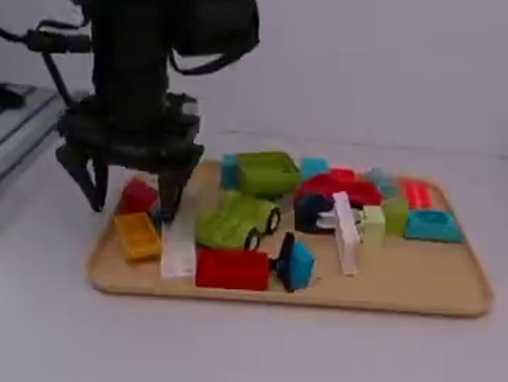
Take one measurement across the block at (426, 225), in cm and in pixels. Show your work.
Real size ≈ 5.5 cm
Edges: (407, 225), (457, 225)
Size in pixels = 457 − 407 = 50 px
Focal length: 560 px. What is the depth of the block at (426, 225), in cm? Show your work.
Depth = focal length × real size / size in pixels = 560 × 5.5 / 50 = 61.6 cm
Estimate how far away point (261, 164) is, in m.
0.635
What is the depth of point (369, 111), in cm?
81.6
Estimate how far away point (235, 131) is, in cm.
82.9
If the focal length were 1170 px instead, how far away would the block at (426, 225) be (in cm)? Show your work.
Depth = focal length × real size / size in pixels = 1170 × 5.5 / 50 = 128.7 cm
